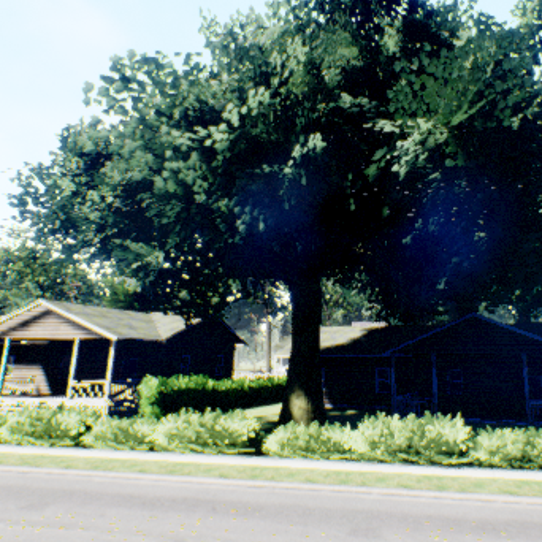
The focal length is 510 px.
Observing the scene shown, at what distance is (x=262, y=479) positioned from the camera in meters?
15.4

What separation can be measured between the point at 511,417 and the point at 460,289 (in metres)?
11.2

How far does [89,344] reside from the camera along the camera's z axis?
3903cm

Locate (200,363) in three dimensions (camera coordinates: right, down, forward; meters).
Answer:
(-4.88, 6.63, 40.65)

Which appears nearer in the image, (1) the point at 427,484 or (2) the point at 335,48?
(1) the point at 427,484

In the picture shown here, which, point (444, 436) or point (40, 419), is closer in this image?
point (444, 436)

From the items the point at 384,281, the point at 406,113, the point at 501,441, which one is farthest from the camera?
the point at 384,281

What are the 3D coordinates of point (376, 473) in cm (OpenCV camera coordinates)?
(325, 591, 1559)

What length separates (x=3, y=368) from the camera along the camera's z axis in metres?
34.9

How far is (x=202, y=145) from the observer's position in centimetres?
2004

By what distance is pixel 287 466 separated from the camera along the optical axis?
16.9 meters

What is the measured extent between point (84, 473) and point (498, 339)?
20.5 meters

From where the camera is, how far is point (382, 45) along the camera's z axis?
2172cm

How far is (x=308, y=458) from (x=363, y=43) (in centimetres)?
1759

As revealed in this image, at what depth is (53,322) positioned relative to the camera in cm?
3412

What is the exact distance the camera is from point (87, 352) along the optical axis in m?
39.0

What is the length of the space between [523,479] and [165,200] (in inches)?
602

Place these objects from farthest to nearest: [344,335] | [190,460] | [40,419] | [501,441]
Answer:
1. [344,335]
2. [40,419]
3. [190,460]
4. [501,441]

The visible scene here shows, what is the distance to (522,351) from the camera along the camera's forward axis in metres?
26.2

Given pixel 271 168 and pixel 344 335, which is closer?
pixel 271 168

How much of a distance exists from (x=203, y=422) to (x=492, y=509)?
11.2 meters

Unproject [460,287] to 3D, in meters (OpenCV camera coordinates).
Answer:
(7.76, 0.65, 19.91)

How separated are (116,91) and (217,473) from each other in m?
13.0
